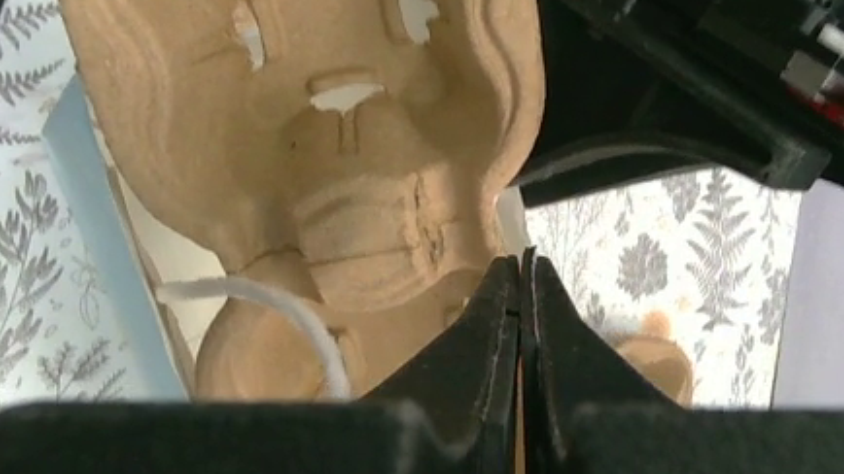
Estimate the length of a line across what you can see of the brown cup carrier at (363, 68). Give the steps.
Physical size ≈ 10.2 cm
Edge pixels: (109, 147), (535, 15)
Size in pixels = √((535 - 109)² + (147 - 15)²) = 446 px
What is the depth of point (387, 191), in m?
0.191
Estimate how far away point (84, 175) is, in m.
0.418
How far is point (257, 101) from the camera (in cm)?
20.8
